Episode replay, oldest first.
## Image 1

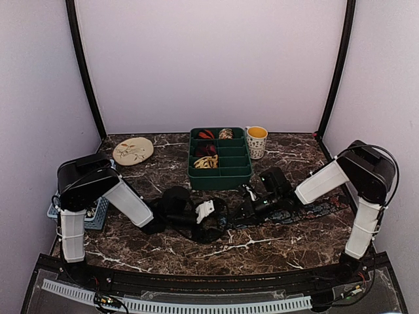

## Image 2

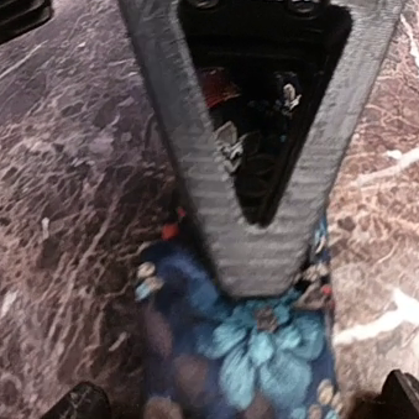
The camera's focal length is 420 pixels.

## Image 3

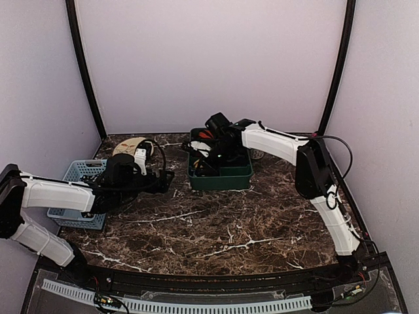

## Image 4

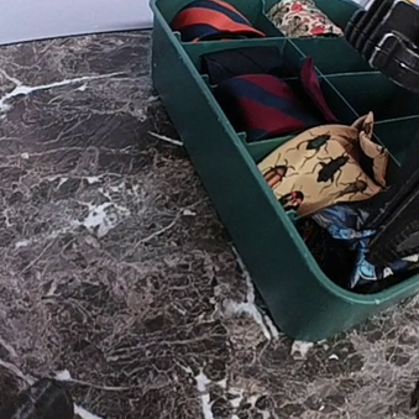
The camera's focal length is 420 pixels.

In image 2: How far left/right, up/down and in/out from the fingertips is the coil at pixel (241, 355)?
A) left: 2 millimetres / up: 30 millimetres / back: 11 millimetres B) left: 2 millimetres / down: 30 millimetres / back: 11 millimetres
A

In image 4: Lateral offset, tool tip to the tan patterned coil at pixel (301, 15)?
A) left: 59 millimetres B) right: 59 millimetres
B

